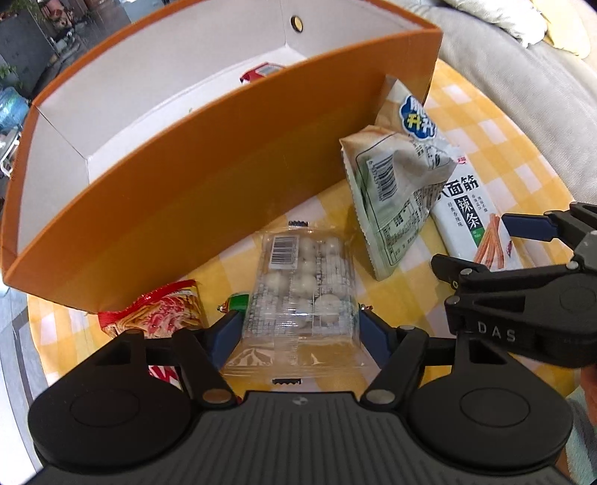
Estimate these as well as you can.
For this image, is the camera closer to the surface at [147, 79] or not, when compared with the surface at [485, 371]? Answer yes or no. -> No
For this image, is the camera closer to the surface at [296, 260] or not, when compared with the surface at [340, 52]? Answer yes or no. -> No
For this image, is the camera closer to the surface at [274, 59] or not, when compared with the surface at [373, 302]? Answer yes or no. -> No
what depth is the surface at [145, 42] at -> ~182 millimetres
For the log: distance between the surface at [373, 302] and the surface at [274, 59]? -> ~283 millimetres
